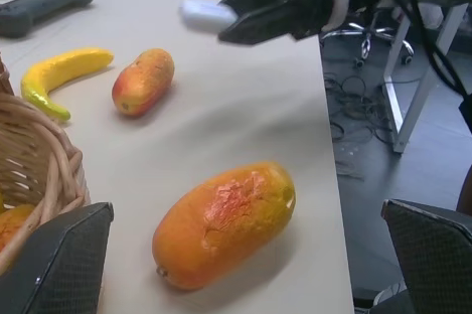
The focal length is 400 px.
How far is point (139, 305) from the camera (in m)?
0.24
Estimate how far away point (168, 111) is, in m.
0.42
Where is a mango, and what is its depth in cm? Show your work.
Location: (233, 213)
Opposite edges: (158, 273), (285, 171)
Span in pixels = √((285 − 158)² + (273 − 171)²) = 163 px
Real span ≈ 10.1 cm
Depth = focal length × real span ÷ span in pixels = 400 × 10.1 ÷ 163 = 24.8 cm
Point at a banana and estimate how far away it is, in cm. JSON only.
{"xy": [74, 63], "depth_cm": 45.9}
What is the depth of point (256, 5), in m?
0.32
